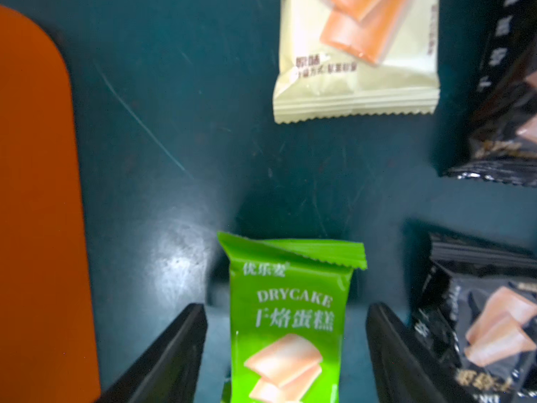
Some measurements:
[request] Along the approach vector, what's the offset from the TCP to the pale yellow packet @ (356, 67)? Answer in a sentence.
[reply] Along the tool axis, the pale yellow packet @ (356, 67) sits beyond the tool tip by 2.1cm.
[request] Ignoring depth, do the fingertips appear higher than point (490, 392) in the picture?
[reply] Yep.
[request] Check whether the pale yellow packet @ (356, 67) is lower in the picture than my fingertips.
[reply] Nope.
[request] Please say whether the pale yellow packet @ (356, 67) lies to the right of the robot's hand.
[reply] Yep
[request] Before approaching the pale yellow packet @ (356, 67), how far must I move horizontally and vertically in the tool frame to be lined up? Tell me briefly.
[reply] You'd move 1.9cm to the right and 8.4cm up.
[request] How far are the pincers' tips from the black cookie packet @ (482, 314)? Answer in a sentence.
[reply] The distance separating the black cookie packet @ (482, 314) from the fingertips is 7.2cm.
